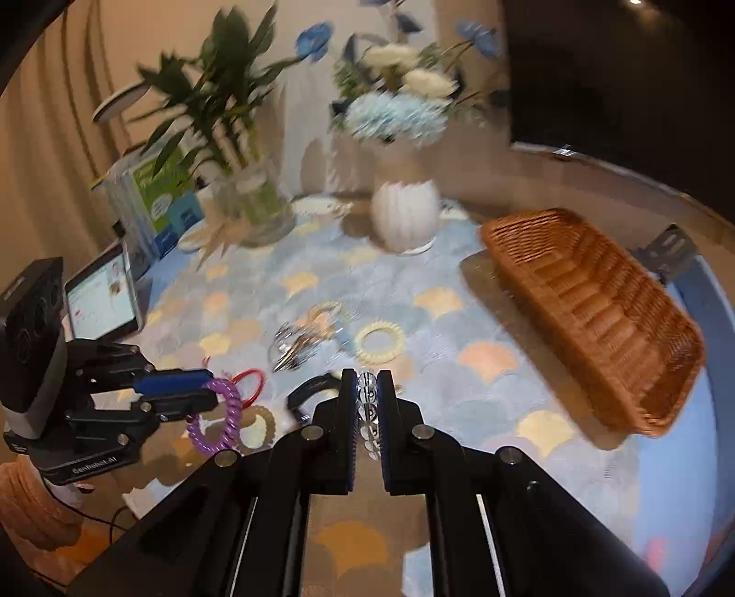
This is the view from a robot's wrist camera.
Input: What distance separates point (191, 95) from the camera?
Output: Approx. 248 mm.
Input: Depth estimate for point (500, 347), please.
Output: Approx. 264 mm.
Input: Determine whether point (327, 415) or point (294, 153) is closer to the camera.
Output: Point (327, 415).
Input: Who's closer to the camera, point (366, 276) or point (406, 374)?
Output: Point (406, 374).
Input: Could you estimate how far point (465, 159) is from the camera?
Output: Approx. 383 mm.
